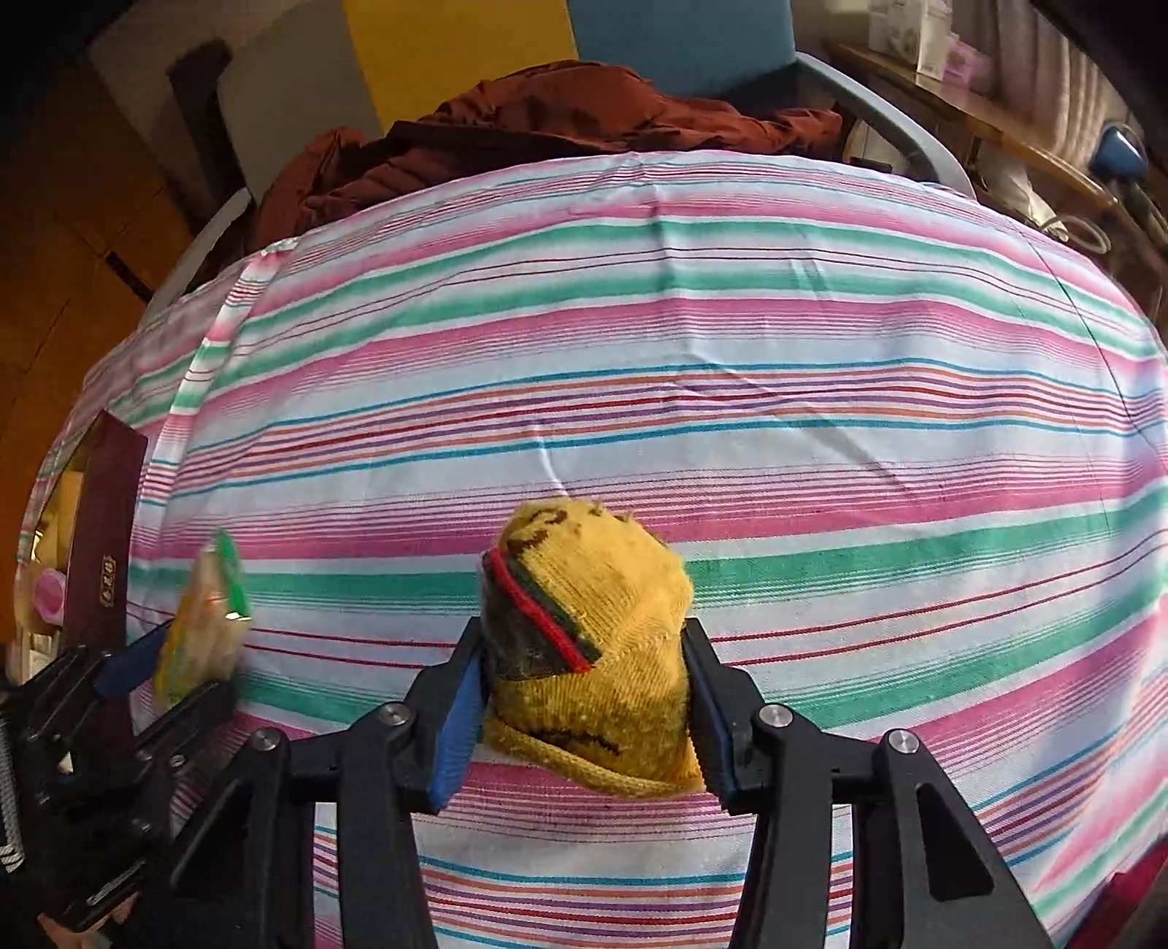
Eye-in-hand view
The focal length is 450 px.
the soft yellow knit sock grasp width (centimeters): 4
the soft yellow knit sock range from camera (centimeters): 9
